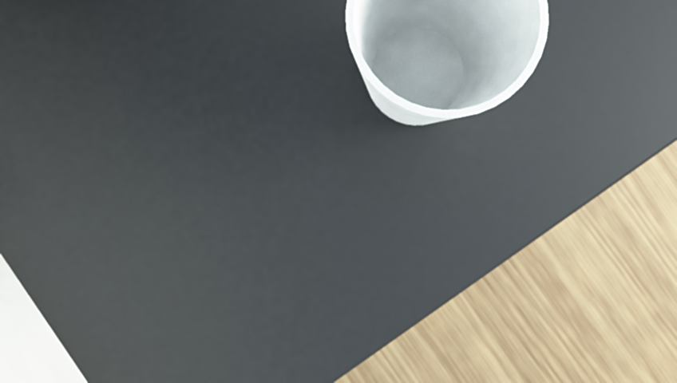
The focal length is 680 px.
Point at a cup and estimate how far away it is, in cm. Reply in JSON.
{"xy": [445, 53], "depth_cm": 37.2}
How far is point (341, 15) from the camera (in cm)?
37.7
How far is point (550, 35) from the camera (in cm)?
37.6
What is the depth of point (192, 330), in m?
0.369
